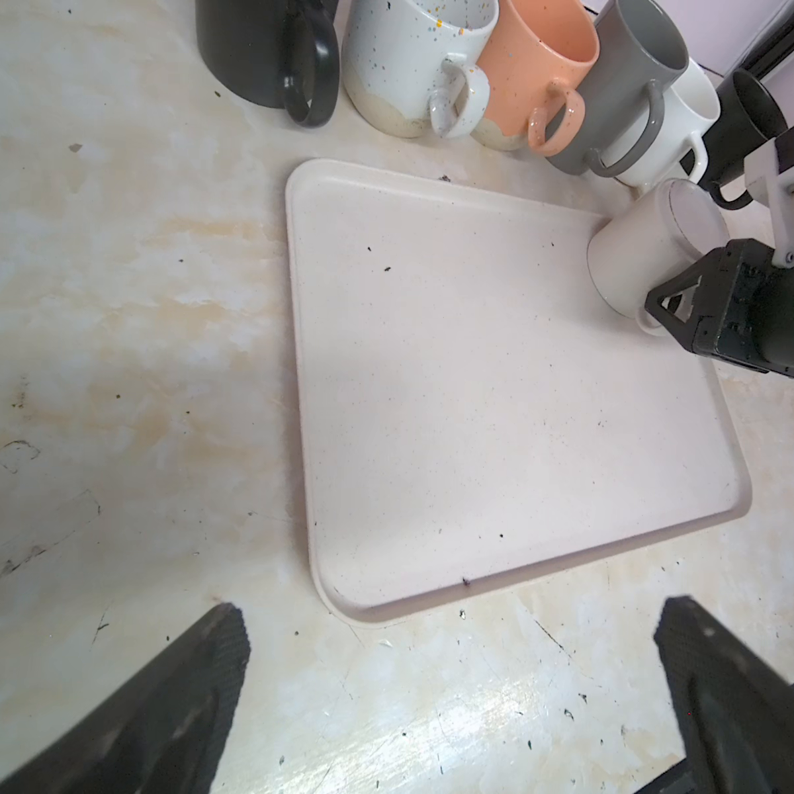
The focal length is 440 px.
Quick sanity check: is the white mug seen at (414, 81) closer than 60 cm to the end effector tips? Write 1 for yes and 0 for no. 1
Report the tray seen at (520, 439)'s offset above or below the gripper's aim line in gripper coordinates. 9 cm down
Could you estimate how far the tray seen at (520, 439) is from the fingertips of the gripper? 22 cm
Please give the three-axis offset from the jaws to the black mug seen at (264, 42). 11 cm left; 14 cm up; 26 cm forward
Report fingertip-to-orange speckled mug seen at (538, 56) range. 35 cm
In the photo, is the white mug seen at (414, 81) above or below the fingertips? above
